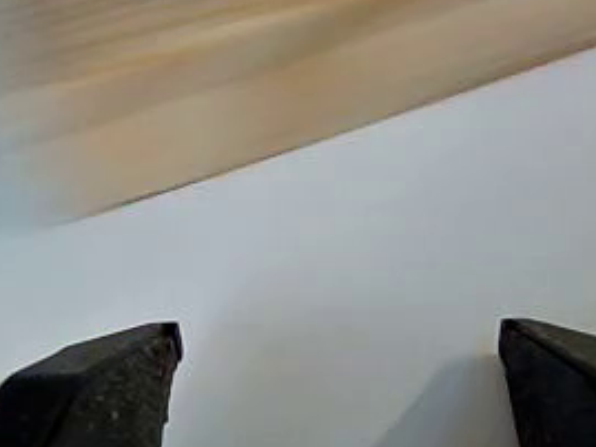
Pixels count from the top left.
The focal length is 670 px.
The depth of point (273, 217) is 4.8 inches.
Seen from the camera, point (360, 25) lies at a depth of 4.8 inches.
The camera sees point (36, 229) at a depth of 5.0 inches.
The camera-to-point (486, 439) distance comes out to 3.6 inches.
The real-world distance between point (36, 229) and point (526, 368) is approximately 3.5 inches.
